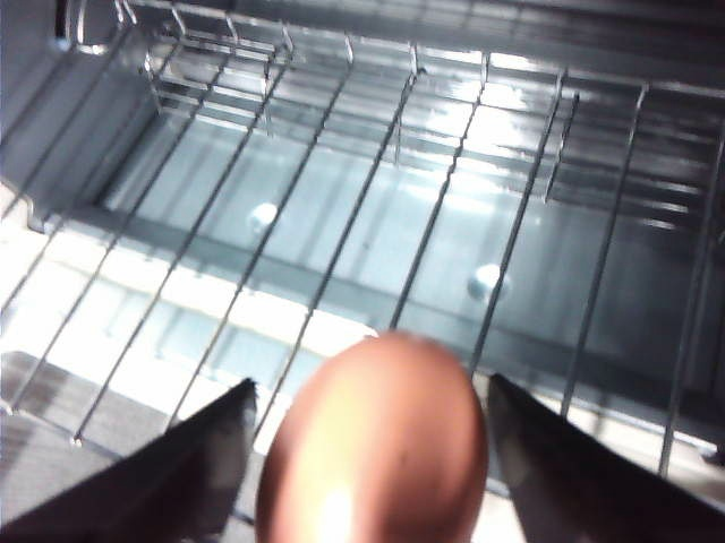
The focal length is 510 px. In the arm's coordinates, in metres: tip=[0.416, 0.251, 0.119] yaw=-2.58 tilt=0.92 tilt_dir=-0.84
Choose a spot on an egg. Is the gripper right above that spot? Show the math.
Egg: at (375, 446)
Going straight down, the gripper lands at: (375, 392)
Error right in the picture ≈ 0.004 m
Error up in the picture ≈ -0.017 m
Picture right, in the arm's axes = (cos(yaw), sin(yaw)) = (cos(-2.58), sin(-2.58)) = (-0.846, -0.533)
Picture up, in the arm's axes = (-sin(yaw), cos(yaw)) = (0.533, -0.846)
Move = error right * picture right + error up * picture up = 0.004 * (-0.846, -0.533) + (-0.017) * (0.533, -0.846) = (-0.012, 0.012) m
Goal = tip + move = (0.416, 0.251) + (-0.012, 0.012) = (0.404, 0.263) m
Length of the move = sqrt((-0.012)^2 + 0.012^2) = 0.017 m
Lined up (within 0.02 m)? 0.017 < 0.02, so yes
